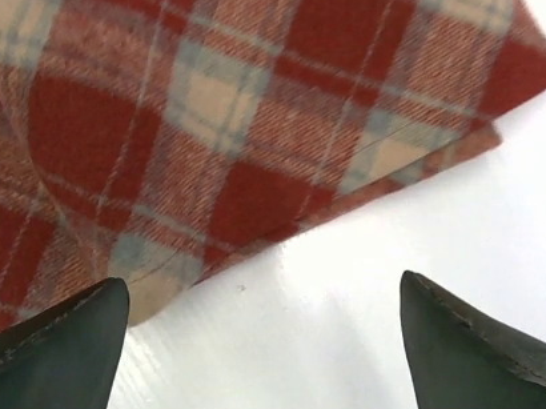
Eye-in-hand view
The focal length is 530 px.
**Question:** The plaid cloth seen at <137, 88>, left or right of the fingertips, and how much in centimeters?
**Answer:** left 5.5 cm

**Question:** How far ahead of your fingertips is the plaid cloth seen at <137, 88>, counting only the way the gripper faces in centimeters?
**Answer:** 10.5 cm

